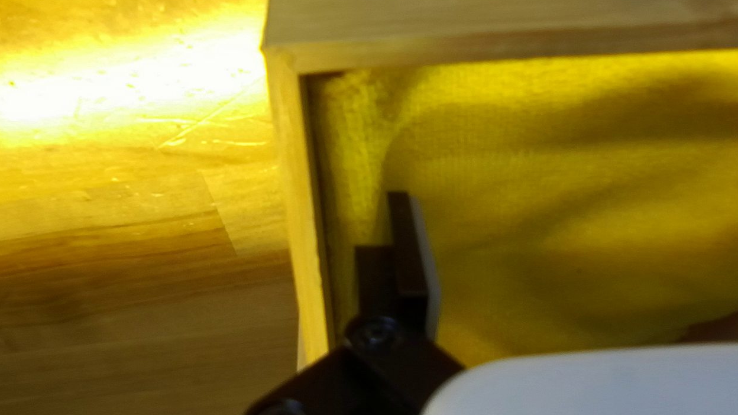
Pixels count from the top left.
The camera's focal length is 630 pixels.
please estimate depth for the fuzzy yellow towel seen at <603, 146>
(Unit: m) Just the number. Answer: 0.194
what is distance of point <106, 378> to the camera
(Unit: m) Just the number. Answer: 0.308
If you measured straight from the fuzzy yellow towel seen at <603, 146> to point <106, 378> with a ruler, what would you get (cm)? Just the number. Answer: 25.7
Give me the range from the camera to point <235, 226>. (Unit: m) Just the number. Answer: 0.242
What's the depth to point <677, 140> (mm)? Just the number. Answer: 194
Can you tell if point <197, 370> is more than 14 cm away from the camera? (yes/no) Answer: Yes
